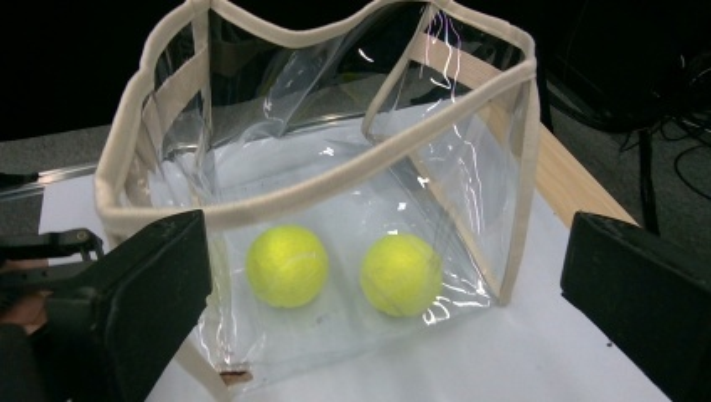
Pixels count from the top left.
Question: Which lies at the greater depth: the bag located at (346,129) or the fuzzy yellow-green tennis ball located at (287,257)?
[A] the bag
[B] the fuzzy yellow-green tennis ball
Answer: [A] the bag

